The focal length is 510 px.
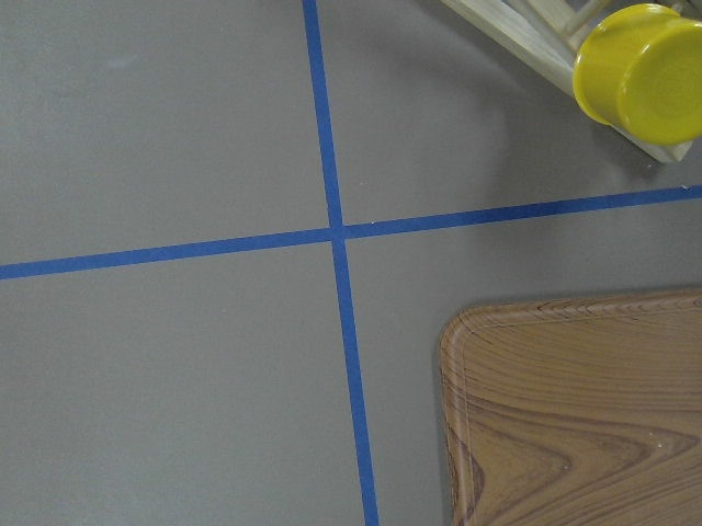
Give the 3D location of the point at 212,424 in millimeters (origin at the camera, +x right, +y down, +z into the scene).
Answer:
(-101, 116, 369)

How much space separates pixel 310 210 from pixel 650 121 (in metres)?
0.221

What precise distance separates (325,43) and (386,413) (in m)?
0.276

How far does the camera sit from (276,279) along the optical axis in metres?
0.372

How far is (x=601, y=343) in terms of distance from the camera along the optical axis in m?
0.366

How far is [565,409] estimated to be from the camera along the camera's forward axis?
36.4 centimetres

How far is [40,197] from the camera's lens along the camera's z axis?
1.199 ft

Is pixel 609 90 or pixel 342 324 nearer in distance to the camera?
pixel 609 90

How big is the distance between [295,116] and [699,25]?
249 millimetres

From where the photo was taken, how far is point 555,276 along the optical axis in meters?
0.378

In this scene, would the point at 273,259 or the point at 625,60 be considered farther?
the point at 273,259

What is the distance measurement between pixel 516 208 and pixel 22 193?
0.359m

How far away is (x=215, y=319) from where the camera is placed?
37.0cm

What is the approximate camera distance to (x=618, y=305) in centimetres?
36.7

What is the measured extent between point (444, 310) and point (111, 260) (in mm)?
245

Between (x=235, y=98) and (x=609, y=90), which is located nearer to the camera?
(x=609, y=90)

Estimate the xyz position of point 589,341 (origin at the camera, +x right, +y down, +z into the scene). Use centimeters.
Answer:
(17.1, 5.5, 36.6)

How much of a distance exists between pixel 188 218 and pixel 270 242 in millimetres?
62

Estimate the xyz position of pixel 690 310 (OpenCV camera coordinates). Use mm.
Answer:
(247, 33, 369)

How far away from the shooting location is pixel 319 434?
372 millimetres

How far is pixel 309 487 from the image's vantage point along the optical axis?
14.61 inches
